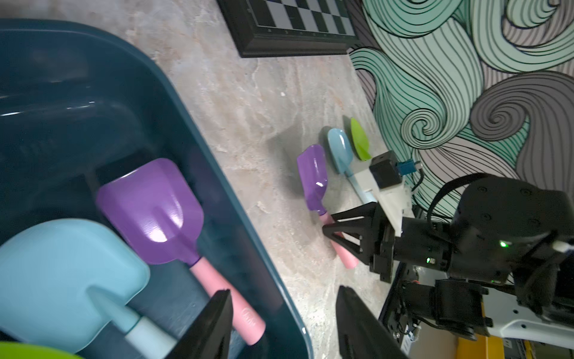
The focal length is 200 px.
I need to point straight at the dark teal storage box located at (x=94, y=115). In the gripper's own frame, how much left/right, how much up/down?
The gripper should go 6.8 in left and 2.2 in up.
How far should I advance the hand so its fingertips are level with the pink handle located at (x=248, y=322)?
2.5 in from the fingertips.
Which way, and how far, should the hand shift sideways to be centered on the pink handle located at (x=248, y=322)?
It comes to 1.5 in left.
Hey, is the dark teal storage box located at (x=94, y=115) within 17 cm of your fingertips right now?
No
